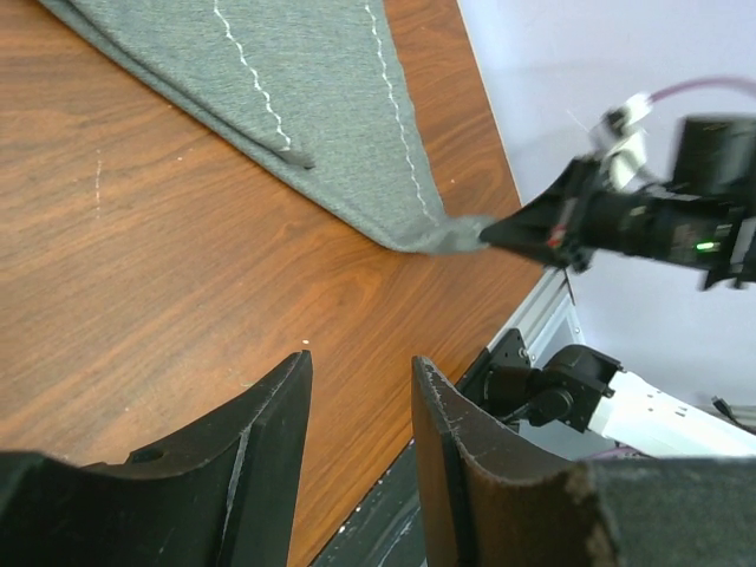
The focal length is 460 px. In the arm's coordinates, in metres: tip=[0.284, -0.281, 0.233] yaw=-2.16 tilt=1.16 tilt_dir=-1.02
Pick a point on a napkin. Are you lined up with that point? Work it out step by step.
Napkin: at (319, 106)
Spot straight below the gripper: (141, 358)
Offset right in the image ≈ 0.134 m
Offset up in the image ≈ 0.229 m
Image right, in the arm's axes = (cos(yaw), sin(yaw)) = (cos(-2.16), sin(-2.16)) = (-0.556, -0.831)
Image up, in the arm's axes = (-sin(yaw), cos(yaw)) = (0.831, -0.556)
Move = offset right · image right + offset up · image up = 0.134 · (-0.556, -0.831) + 0.229 · (0.831, -0.556) = (0.116, -0.239) m
New position = tip + move = (0.284, -0.281) + (0.116, -0.239) = (0.400, -0.520) m
Distance to move = √(0.116² + (-0.239)²) = 0.266 m
Lined up (within 0.02 m)? 0.266 ≥ 0.02, so no
